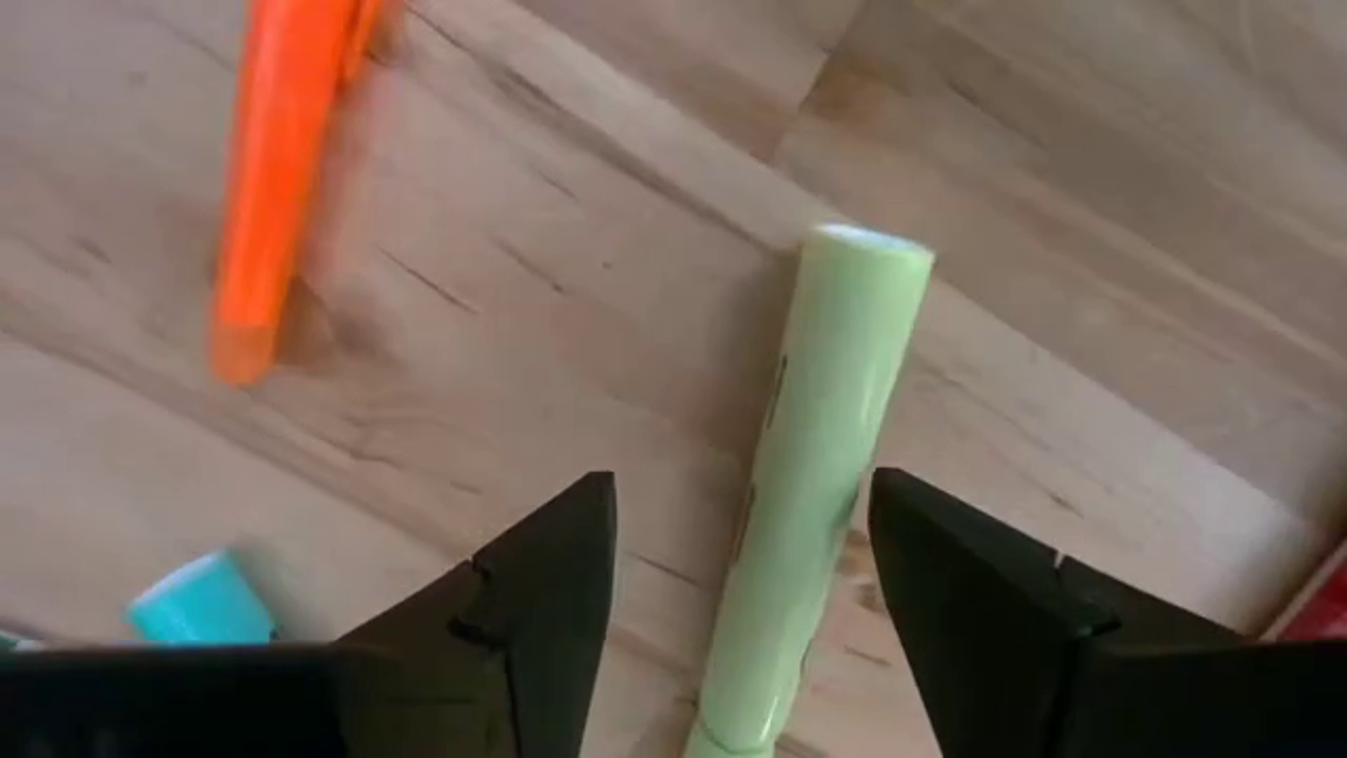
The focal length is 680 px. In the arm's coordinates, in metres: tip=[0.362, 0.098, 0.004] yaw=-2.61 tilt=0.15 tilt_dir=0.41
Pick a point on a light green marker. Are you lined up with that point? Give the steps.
Light green marker: at (813, 453)
Going straight down, the gripper lands at: (752, 481)
Error right in the picture ≈ 0.010 m
Error up in the picture ≈ 0.007 m
Picture right, in the arm's axes = (cos(yaw), sin(yaw)) = (cos(-2.61), sin(-2.61)) = (-0.862, -0.507)
Picture up, in the arm's axes = (-sin(yaw), cos(yaw)) = (0.507, -0.862)
Move = error right × picture right + error up × picture up = 0.010 × (-0.862, -0.507) + 0.007 × (0.507, -0.862) = (-0.005, -0.011) m
New position = tip + move = (0.362, 0.098) + (-0.005, -0.011) = (0.357, 0.087) m
Distance to move = √((-0.005)² + (-0.011)²) = 0.012 m
Lined up (within 0.02 m)? 0.012 < 0.02, so yes
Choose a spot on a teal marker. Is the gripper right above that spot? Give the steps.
Teal marker: at (188, 601)
Going straight down, the gripper lands at: (752, 481)
Error right in the picture ≈ -0.103 m
Error up in the picture ≈ -0.027 m
Picture right, in the arm's axes = (cos(yaw), sin(yaw)) = (cos(-2.61), sin(-2.61)) = (-0.862, -0.507)
Picture up, in the arm's axes = (-sin(yaw), cos(yaw)) = (0.507, -0.862)
Move = error right × picture right + error up × picture up = -0.103 × (-0.862, -0.507) + (-0.027) × (0.507, -0.862) = (0.075, 0.075) m
New position = tip + move = (0.362, 0.098) + (0.075, 0.075) = (0.437, 0.173) m
Distance to move = √(0.075² + 0.075²) = 0.106 m
Lined up (within 0.02 m)? 0.106 ≥ 0.02, so no
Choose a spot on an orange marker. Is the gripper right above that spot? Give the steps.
Orange marker: at (285, 158)
Going straight down, the gripper lands at: (752, 481)
Error right in the picture ≈ -0.073 m
Error up in the picture ≈ 0.051 m
Picture right, in the arm's axes = (cos(yaw), sin(yaw)) = (cos(-2.61), sin(-2.61)) = (-0.862, -0.507)
Picture up, in the arm's axes = (-sin(yaw), cos(yaw)) = (0.507, -0.862)
Move = error right × picture right + error up × picture up = -0.073 × (-0.862, -0.507) + 0.051 × (0.507, -0.862) = (0.089, -0.007) m
New position = tip + move = (0.362, 0.098) + (0.089, -0.007) = (0.451, 0.091) m
Distance to move = √(0.089² + (-0.007)²) = 0.089 m
Lined up (within 0.02 m)? 0.089 ≥ 0.02, so no
